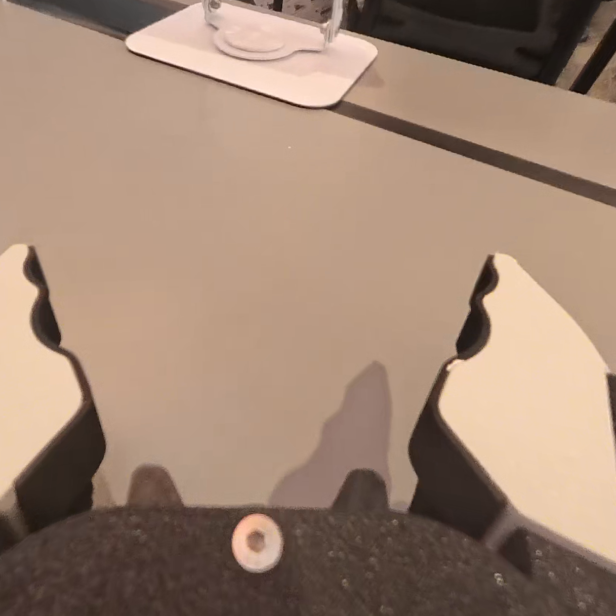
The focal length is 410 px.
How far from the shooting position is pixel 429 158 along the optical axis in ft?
1.034

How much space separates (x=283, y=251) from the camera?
9.38 inches

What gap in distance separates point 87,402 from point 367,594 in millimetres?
51

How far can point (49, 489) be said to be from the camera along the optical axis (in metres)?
0.062

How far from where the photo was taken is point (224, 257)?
8.99 inches

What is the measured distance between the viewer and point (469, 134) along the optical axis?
0.342 metres

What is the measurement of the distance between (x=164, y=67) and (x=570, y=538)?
16.35 inches

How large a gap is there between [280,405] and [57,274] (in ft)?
0.449

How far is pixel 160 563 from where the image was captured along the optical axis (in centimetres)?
4.9

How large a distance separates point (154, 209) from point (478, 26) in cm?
101.5

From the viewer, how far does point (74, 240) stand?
21.7 centimetres

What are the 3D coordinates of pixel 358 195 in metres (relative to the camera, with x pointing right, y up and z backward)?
(0.033, 0.079, -0.277)

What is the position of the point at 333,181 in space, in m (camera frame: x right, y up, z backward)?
(0.017, 0.091, -0.282)

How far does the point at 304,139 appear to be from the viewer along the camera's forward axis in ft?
1.009

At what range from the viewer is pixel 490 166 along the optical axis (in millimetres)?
319

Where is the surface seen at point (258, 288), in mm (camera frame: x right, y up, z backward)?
(-28, 13, -221)
